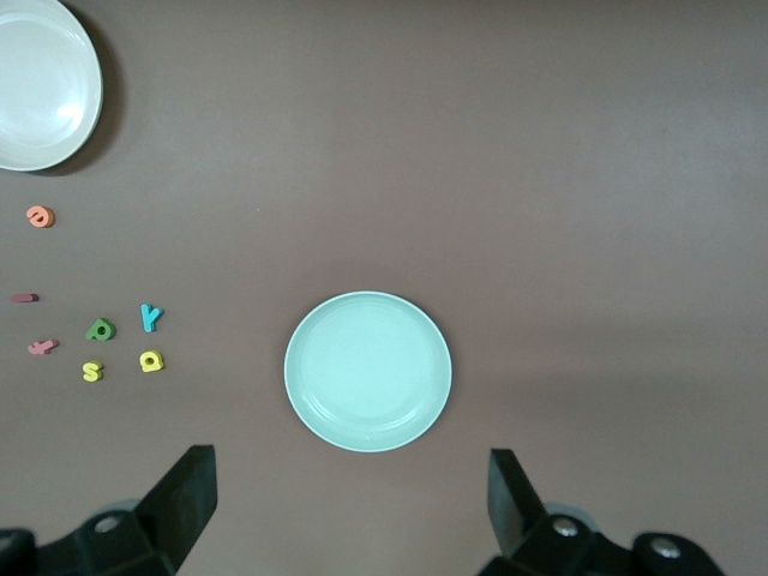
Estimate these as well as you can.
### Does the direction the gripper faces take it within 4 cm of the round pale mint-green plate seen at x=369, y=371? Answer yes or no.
no

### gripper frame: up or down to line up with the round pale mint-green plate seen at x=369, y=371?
down

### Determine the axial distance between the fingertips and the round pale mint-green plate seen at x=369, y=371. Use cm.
39.6 cm

